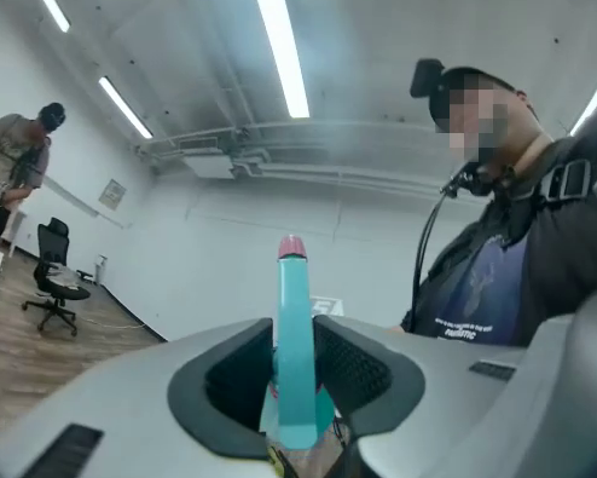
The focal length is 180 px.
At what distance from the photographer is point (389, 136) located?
2.419m

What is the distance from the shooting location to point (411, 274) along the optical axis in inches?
85.51

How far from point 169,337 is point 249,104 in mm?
3850

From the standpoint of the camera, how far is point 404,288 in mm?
2128

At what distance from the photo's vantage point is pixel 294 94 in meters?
1.420

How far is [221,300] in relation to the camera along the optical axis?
249.4cm

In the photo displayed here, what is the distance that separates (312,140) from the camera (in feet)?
8.664

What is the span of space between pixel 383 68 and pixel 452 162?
1825mm

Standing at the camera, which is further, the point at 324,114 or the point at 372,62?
the point at 324,114

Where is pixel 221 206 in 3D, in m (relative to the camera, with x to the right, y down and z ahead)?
(-1.406, -0.582, 3.140)

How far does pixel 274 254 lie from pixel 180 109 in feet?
10.103

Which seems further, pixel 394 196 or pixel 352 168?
pixel 394 196

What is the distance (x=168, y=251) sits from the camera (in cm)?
298.1

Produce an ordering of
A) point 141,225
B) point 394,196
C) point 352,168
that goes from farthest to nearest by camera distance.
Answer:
point 141,225
point 394,196
point 352,168

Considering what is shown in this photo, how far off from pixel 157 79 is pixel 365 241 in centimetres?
421.3

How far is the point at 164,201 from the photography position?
3.510m

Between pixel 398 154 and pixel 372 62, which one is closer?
pixel 372 62

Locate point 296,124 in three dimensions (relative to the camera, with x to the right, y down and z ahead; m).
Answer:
(-0.019, -1.401, 1.967)

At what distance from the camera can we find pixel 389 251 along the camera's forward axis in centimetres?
234.0

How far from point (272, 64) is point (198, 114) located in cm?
164.6

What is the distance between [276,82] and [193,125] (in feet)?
6.131

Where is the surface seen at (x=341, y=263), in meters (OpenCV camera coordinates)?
(0.572, 0.328, 2.411)

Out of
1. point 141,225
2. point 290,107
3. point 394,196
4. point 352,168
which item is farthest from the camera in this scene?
point 141,225
